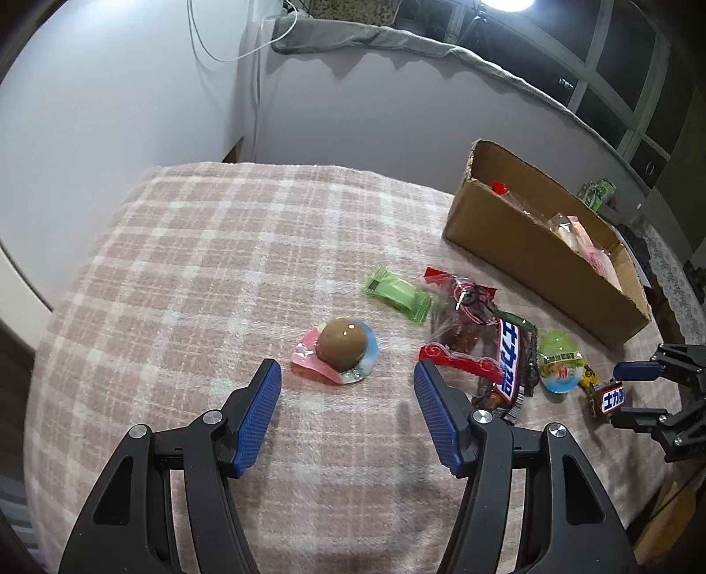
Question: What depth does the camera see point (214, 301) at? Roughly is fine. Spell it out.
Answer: six inches

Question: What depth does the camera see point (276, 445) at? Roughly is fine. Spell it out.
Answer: five inches

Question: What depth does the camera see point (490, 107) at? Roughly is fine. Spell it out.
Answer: twenty inches

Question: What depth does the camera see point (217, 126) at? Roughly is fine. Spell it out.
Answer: seventeen inches

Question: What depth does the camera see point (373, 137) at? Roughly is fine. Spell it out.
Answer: twenty-four inches

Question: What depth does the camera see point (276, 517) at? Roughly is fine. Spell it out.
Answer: four inches

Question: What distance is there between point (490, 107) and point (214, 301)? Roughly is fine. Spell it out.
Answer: thirty inches

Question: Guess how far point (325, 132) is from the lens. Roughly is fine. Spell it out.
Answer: twenty-four inches

